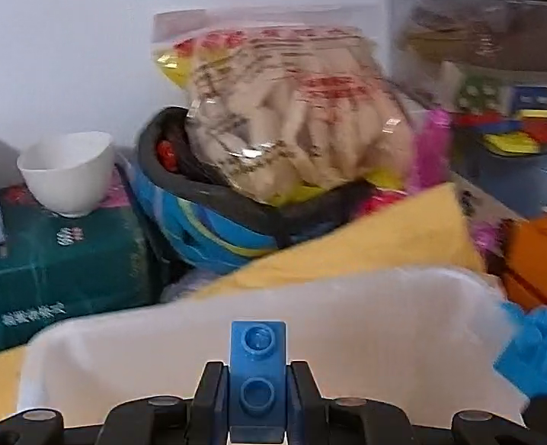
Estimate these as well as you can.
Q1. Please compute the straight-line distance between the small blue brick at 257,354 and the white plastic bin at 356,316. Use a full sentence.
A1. A straight line from the small blue brick at 257,354 to the white plastic bin at 356,316 would be 21.0cm long.

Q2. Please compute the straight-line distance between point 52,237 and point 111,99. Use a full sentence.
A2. A straight line from point 52,237 to point 111,99 would be 19.4cm long.

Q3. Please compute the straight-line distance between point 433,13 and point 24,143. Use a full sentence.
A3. A straight line from point 433,13 to point 24,143 would be 47.9cm long.

